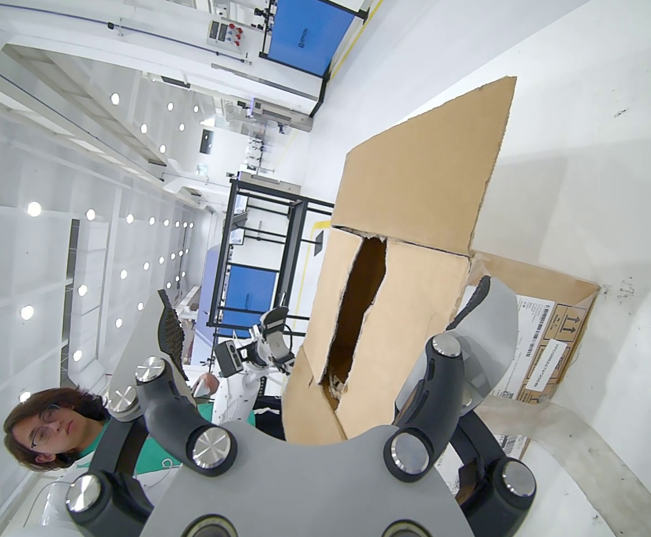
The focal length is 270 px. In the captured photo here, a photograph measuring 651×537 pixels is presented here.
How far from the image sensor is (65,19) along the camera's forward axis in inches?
109.45

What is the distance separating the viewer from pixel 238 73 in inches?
146.17

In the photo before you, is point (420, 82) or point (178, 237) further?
point (178, 237)

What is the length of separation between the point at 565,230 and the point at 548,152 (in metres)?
0.095

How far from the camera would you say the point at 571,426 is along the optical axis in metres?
0.236

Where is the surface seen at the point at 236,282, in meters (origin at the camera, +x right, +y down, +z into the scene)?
(-1.147, 0.163, 3.329)

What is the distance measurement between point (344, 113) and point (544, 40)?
3455 mm

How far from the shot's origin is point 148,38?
3.217 m

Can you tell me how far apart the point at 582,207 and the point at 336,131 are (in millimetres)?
3754

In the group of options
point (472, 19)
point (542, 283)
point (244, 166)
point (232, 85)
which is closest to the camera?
point (542, 283)

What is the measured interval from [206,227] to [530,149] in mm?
6684

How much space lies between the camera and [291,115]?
448.6cm

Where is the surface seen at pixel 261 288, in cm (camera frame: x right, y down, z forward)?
(-86.9, 24.1, 346.6)

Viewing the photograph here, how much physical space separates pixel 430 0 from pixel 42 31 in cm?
438.9

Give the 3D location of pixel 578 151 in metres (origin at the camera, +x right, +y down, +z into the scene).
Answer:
(0.257, -0.119, 0.258)

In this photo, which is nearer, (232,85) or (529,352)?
(529,352)

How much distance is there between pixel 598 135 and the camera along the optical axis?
24.1 centimetres

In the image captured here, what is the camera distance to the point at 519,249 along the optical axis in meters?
0.312

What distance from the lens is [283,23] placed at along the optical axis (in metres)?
3.227

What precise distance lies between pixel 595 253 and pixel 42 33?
17.323 ft

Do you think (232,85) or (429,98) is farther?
(232,85)

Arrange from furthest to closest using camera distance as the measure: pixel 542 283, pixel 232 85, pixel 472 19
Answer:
pixel 232 85 → pixel 472 19 → pixel 542 283

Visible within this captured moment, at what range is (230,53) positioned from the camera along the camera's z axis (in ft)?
11.842
